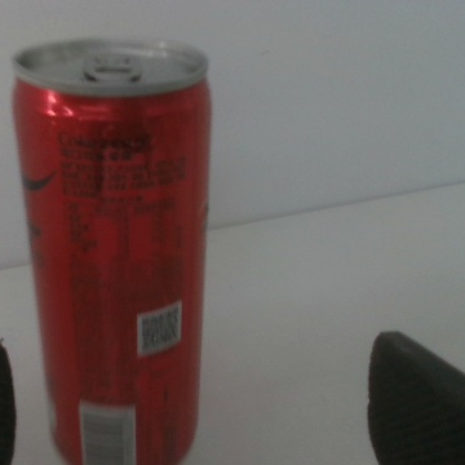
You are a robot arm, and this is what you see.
finger-to-can gap (cm): 5.5
